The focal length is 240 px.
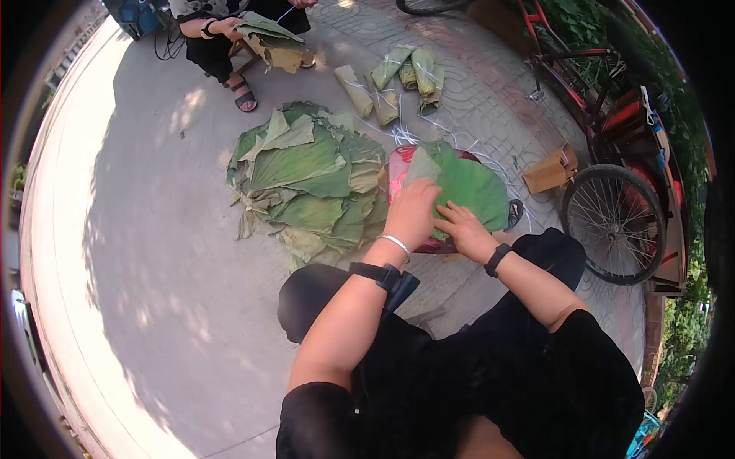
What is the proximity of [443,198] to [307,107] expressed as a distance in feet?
2.077

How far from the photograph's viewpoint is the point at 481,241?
0.423 meters

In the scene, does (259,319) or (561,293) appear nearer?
(561,293)

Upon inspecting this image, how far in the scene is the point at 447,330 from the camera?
805 millimetres

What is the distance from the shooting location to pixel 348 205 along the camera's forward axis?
2.393 feet

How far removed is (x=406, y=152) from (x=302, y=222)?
0.380 meters

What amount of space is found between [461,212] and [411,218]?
7.38 inches

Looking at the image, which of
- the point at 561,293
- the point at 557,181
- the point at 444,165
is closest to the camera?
the point at 561,293

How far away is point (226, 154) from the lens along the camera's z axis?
0.853 meters

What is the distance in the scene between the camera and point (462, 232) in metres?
0.446

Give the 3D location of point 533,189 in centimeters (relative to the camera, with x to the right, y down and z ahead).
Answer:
(72.4, -19.8, 79.8)

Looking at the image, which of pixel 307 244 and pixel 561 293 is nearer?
pixel 561 293

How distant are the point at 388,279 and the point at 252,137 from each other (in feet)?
2.666

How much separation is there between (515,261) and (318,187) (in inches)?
22.34

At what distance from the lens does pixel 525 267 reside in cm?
35.7

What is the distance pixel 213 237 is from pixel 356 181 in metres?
0.606

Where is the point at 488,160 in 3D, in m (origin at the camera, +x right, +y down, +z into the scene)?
(0.524, -0.315, 0.854)

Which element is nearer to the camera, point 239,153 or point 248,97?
point 239,153

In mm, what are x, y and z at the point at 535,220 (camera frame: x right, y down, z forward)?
(743, -66, 820)

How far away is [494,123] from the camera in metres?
0.873

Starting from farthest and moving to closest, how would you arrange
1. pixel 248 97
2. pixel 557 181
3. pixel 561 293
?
pixel 248 97 → pixel 557 181 → pixel 561 293

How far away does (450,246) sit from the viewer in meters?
0.525

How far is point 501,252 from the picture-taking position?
0.398 meters
